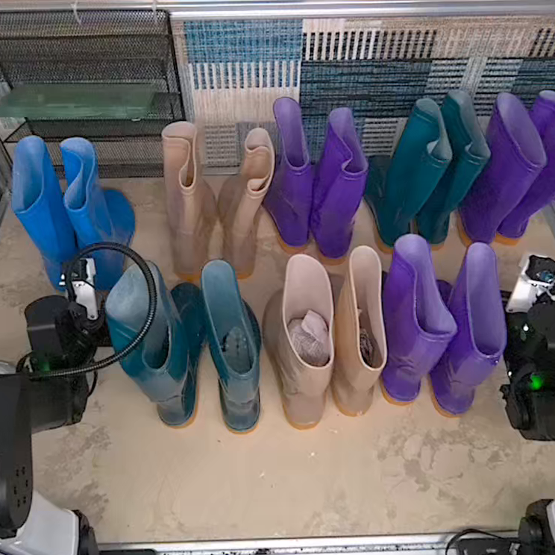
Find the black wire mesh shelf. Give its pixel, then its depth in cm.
(112, 80), 109.6 cm
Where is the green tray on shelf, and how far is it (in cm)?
(27, 101), 99.7 cm
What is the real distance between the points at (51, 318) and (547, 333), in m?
0.624
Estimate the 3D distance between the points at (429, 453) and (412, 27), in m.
0.720
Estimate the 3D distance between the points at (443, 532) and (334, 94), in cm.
78.1
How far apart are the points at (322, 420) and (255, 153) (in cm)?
43.4
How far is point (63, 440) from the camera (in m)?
0.868
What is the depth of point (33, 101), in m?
0.996
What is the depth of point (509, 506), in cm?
80.9
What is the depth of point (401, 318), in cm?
75.2
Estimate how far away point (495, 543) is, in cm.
76.9
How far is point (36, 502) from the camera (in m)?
0.569
